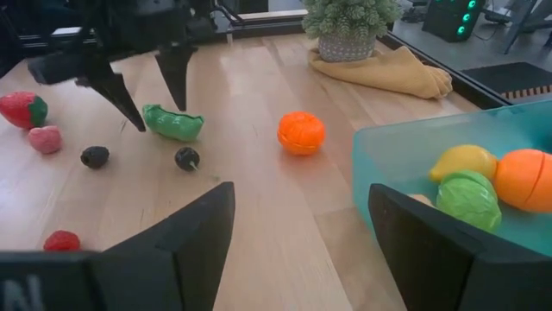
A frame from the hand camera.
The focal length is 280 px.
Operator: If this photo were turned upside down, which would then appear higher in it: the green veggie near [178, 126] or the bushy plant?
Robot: the green veggie
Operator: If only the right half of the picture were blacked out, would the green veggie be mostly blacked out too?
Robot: no
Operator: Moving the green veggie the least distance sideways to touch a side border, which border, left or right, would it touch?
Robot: left
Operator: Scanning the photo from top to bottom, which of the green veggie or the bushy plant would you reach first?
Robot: the bushy plant
